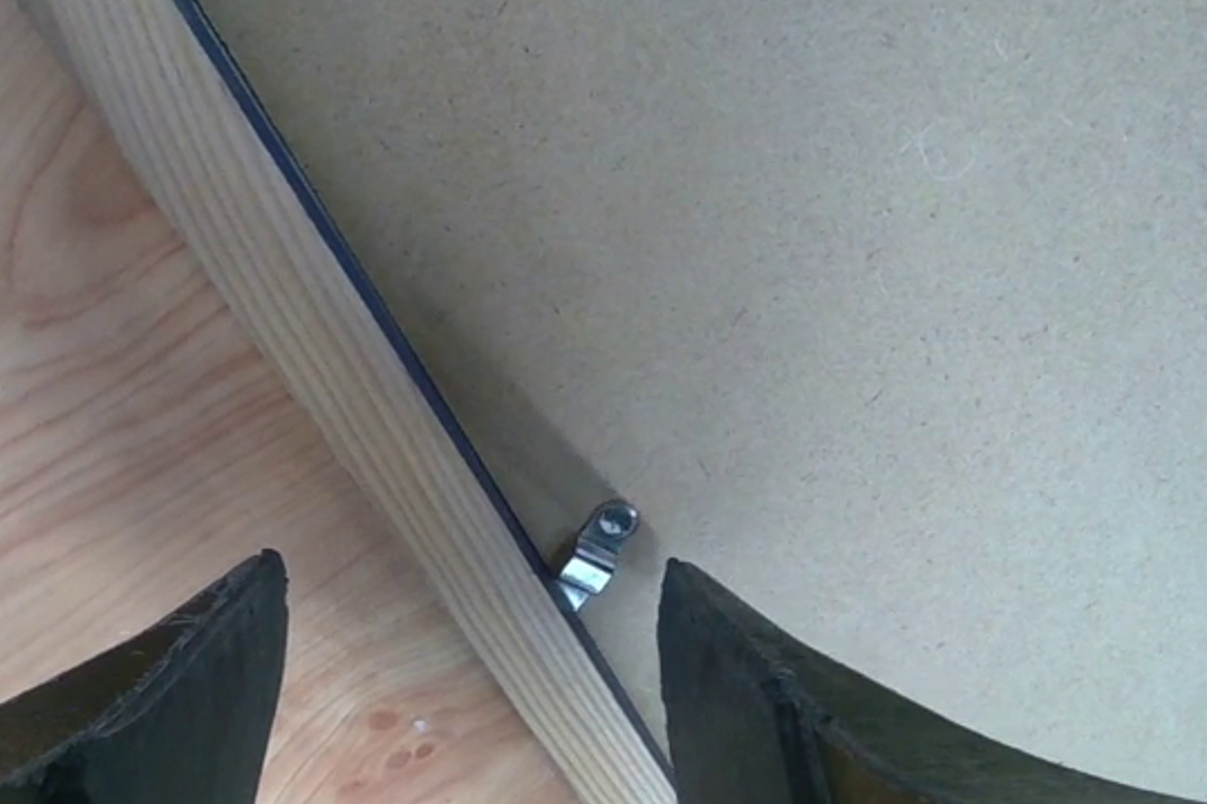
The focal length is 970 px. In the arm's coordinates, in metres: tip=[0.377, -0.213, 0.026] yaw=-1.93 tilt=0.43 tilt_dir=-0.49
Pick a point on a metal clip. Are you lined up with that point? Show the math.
Metal clip: pixel (590, 565)
Where the gripper would land: (466, 538)
Gap right in the picture ≈ 0.021 m
Gap up in the picture ≈ -0.006 m
Picture right, in the arm's axes = (cos(yaw), sin(yaw)) = (cos(-1.93), sin(-1.93)) = (-0.352, -0.936)
Picture up, in the arm's axes = (-sin(yaw), cos(yaw)) = (0.936, -0.352)
Move = gap right · picture right + gap up · picture up = 0.021 · (-0.352, -0.936) + (-0.006) · (0.936, -0.352) = (-0.013, -0.018) m
New position = tip + move = (0.377, -0.213) + (-0.013, -0.018) = (0.364, -0.231) m
Length of the move = √((-0.013)² + (-0.018)²) = 0.022 m
Lined up (within 0.02 m)? 0.022 ≥ 0.02, so no
